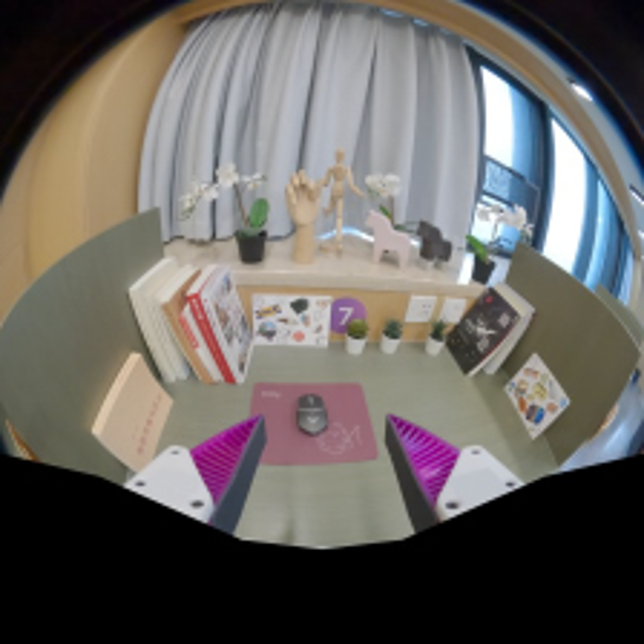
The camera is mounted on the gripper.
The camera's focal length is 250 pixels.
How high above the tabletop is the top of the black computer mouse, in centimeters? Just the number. 3.5
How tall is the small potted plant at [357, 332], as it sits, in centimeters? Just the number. 9.0
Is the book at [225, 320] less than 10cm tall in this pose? No
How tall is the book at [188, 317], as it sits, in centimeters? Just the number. 20.6
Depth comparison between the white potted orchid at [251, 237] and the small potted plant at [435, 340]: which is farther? small potted plant
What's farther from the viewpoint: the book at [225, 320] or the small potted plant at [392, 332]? small potted plant
